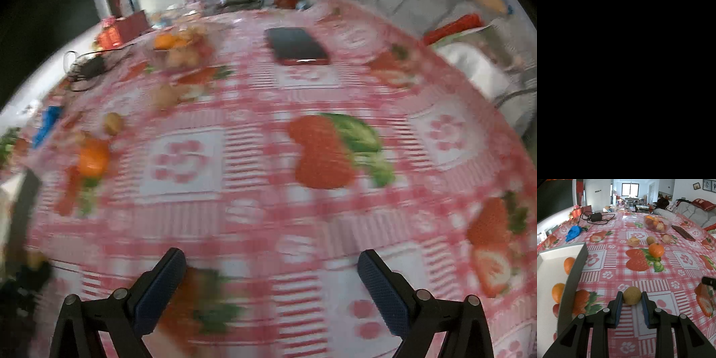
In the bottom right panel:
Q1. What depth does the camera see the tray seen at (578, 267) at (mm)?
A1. 145

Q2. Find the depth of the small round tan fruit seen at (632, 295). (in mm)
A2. 104

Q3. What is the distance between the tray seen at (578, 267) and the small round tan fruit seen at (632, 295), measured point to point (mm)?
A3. 113

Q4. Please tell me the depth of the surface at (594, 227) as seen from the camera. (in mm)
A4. 337

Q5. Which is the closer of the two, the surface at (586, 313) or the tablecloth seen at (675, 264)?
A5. surface at (586, 313)

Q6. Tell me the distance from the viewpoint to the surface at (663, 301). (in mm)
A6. 119

